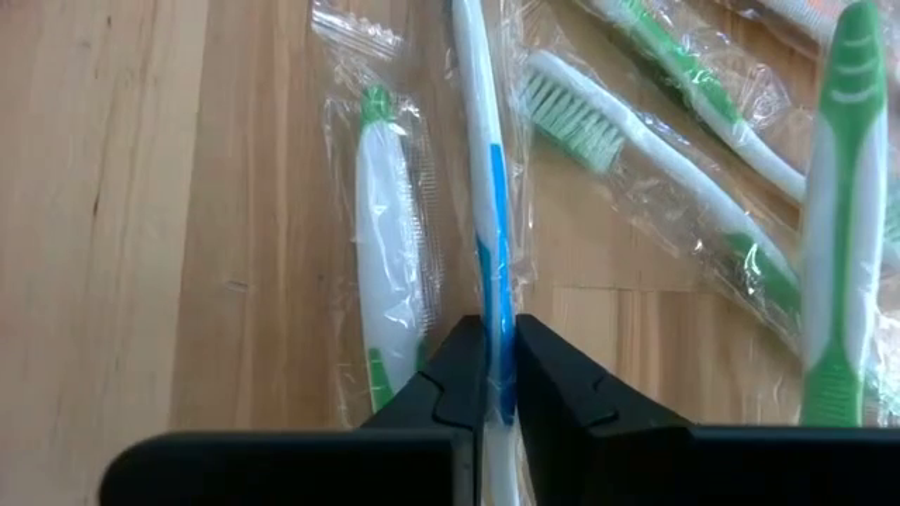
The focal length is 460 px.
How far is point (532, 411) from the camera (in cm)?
8.0
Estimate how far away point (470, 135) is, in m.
0.103
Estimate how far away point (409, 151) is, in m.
0.107
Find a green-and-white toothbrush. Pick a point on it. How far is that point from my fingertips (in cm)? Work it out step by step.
Where the fingertips would meet: pixel (502, 331), depth ~ 10.9 cm
Green-and-white toothbrush: pixel (387, 241), depth ~ 10.0 cm
Ahead = object depth - fingertip depth = 10.0 - 10.9 = -0.9 cm
Right of the fingertips ~ -2.6 cm
Down from the fingertips ~ -2.1 cm
Total distance = sqrt(ahead**2 + right**2 + down**2) = sqrt((-0.9)**2 + (-2.6)**2 + (-2.1)**2) = 3.5 cm
